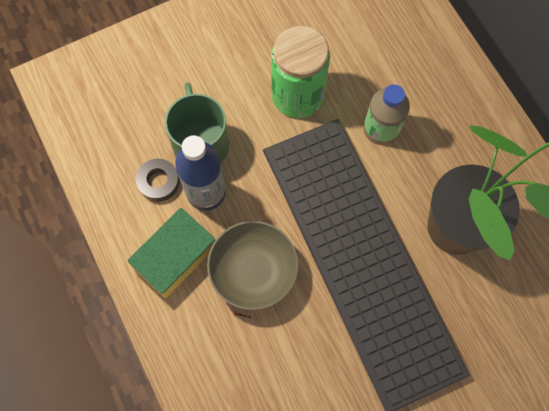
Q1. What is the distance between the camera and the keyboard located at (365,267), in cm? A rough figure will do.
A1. Close to 102 centimeters.

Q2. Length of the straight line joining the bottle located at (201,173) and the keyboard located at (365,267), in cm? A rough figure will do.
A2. About 28 centimeters.

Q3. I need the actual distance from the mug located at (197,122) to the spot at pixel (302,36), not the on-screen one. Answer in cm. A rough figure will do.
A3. It's about 23 centimeters.

